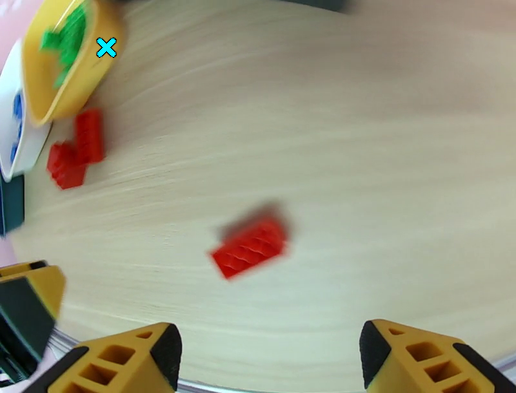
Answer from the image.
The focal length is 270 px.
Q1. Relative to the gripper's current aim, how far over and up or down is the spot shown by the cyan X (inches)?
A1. left by 7.0, up by 5.4

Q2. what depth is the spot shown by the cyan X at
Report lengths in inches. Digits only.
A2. 8.5

